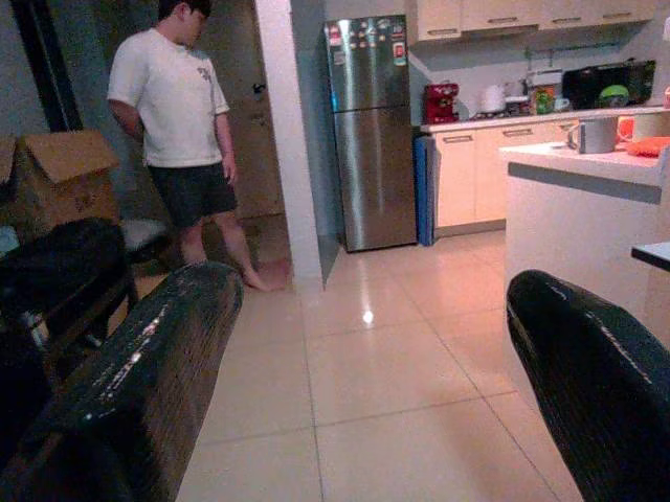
Where along the depth axis is the surface at x=191, y=418, counting from the camera? Use cm. 7.2 centimeters
What depth would a depth sensor at the camera report for the surface at x=29, y=165? Use cm. 122.4 centimeters
Depth check: is the surface at x=328, y=458 in front of the surface at x=548, y=398 from the camera's point of view? (Y/N) N
